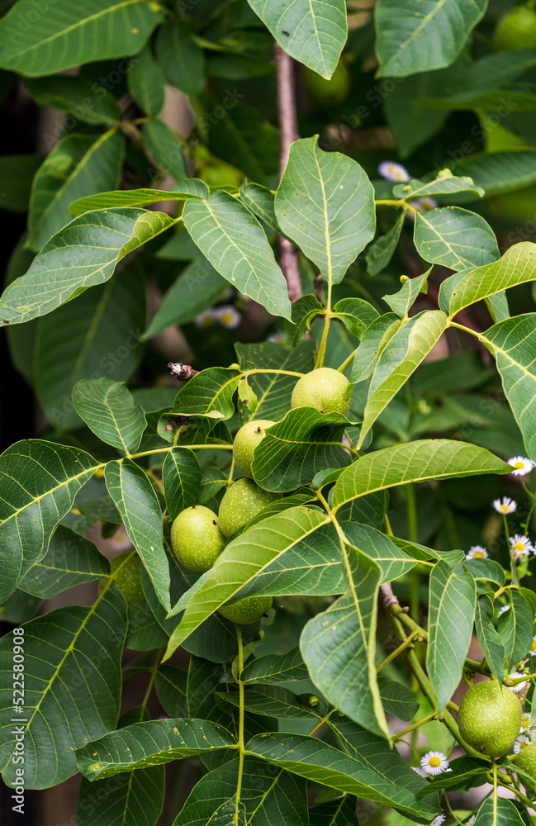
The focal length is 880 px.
measured depth of the cluster of green walnuts at (245,494): 54.8 centimetres
estimated 3D distance, the cluster of green walnuts at (245,494) to the green walnut fruit at (490,718): 19.5 centimetres
nearer item, the surface at (22,658) vs the green walnut fruit at (490,718): The green walnut fruit at (490,718)
the surface at (265,587) camera distance: 48.3 centimetres
